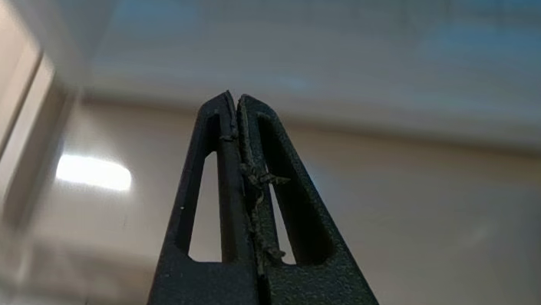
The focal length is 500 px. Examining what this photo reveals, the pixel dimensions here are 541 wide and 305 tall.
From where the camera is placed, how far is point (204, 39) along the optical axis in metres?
0.329

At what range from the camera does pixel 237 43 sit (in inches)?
12.89

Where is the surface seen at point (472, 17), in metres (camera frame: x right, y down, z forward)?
(0.124, -0.085, 0.332)

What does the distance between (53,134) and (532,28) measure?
1.065 feet

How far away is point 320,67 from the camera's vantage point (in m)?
0.321

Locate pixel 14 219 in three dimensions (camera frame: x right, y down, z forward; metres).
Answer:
(-0.176, 0.046, 0.325)

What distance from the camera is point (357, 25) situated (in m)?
0.332

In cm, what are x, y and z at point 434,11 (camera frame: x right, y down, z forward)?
(10.2, -9.0, 33.5)

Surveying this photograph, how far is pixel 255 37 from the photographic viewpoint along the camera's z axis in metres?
0.329

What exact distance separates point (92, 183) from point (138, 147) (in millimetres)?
41

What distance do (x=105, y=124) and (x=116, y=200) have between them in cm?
6.0

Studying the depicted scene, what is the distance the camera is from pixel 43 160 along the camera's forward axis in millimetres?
346

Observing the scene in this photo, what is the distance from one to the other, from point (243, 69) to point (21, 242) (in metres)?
0.194

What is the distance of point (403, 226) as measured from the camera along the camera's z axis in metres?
0.332

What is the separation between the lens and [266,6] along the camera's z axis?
33.8 cm

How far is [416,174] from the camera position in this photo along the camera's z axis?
13.54 inches

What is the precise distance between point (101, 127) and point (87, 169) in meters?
0.033

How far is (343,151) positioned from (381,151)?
0.024 meters
